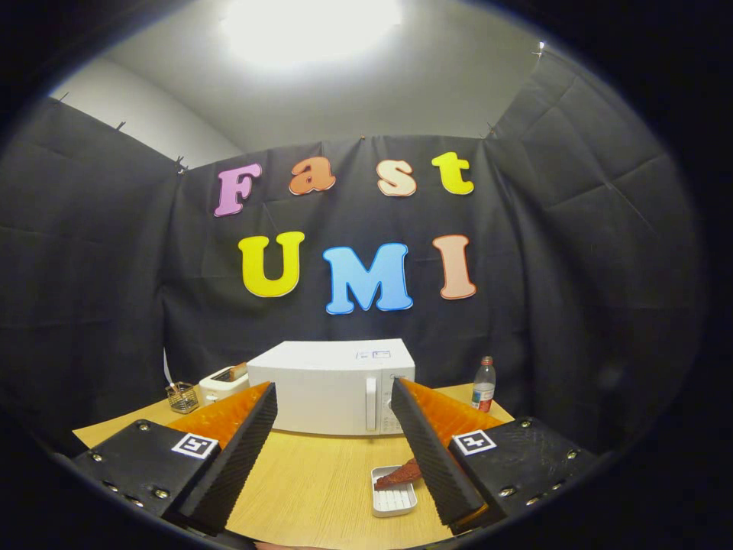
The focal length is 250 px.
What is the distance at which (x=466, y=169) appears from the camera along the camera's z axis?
1.122 metres

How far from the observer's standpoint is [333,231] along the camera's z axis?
1048 millimetres

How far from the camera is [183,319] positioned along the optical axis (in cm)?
93.7

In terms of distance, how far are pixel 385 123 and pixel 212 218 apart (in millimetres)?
2262

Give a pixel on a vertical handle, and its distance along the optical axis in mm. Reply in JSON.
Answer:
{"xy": [369, 404], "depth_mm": 481}

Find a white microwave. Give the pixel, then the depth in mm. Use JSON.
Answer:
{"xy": [332, 387], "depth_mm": 497}

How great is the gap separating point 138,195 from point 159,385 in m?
1.111

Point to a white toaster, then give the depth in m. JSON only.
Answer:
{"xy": [223, 383], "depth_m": 0.528}

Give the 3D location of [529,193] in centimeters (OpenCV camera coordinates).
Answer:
(72.6, -40.9, 87.2)

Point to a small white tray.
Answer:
(395, 499)

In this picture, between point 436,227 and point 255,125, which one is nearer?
point 436,227

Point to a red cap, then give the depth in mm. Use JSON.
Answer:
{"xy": [487, 360], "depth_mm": 548}

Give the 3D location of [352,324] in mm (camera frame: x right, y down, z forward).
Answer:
(-53, 222, 967)

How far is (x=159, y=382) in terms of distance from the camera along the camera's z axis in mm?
769

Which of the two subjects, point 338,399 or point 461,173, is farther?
point 461,173

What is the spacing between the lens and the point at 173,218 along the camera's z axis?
1.035 meters

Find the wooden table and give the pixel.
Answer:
(317, 477)

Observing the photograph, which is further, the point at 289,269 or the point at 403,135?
the point at 403,135

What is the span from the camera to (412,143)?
1.176m

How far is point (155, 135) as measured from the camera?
117.4 centimetres

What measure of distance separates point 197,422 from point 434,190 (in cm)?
122.3

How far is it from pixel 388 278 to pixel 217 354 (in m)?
0.856

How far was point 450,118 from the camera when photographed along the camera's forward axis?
2.144m
